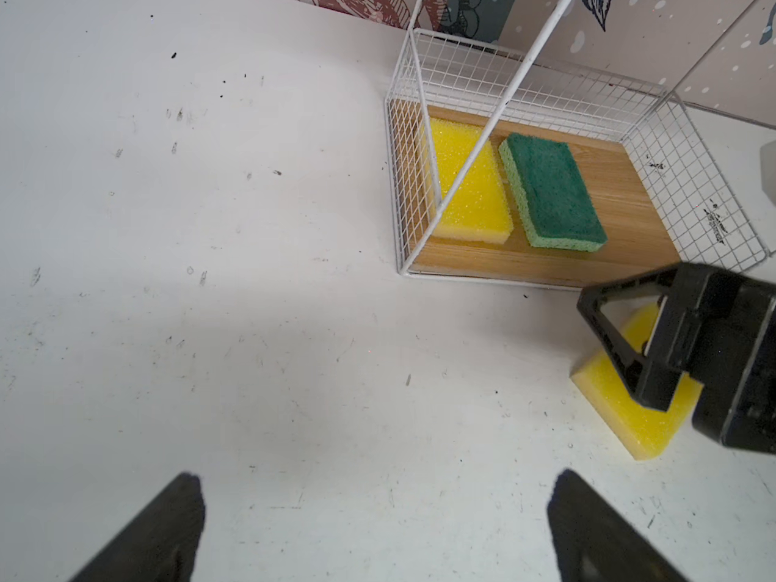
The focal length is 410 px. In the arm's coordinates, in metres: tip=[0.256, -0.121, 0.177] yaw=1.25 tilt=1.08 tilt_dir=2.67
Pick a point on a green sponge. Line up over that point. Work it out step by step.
Green sponge: pixel (551, 201)
Going straight down, the gripper lands at: (290, 527)
Error right in the image ~ 0.207 m
Error up in the image ~ 0.235 m
Image right, in the arm's axes = (cos(yaw), sin(yaw)) = (cos(1.25), sin(1.25)) = (0.315, 0.949)
Image up, in the arm's axes = (-sin(yaw), cos(yaw)) = (-0.949, 0.315)
Move = error right * image right + error up * image up = 0.207 * (0.315, 0.949) + 0.235 * (-0.949, 0.315) = (-0.158, 0.270) m
Goal = tip + move = (0.256, -0.121) + (-0.158, 0.270) = (0.098, 0.149) m
Length of the move = sqrt((-0.158)**2 + 0.270**2) = 0.313 m
Lined up before the move (within 0.02 m)? 0.313 >= 0.02, so no
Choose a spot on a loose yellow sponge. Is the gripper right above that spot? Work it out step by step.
Loose yellow sponge: pixel (633, 430)
Going straight down, the gripper lands at: (290, 527)
Error right in the image ~ 0.238 m
Error up in the image ~ 0.055 m
Image right, in the arm's axes = (cos(yaw), sin(yaw)) = (cos(1.25), sin(1.25)) = (0.315, 0.949)
Image up, in the arm's axes = (-sin(yaw), cos(yaw)) = (-0.949, 0.315)
Move = error right * image right + error up * image up = 0.238 * (0.315, 0.949) + 0.055 * (-0.949, 0.315) = (0.023, 0.243) m
Goal = tip + move = (0.256, -0.121) + (0.023, 0.243) = (0.279, 0.122) m
Length of the move = sqrt(0.023**2 + 0.243**2) = 0.244 m
Lined up (within 0.02 m)? 0.244 >= 0.02, so no
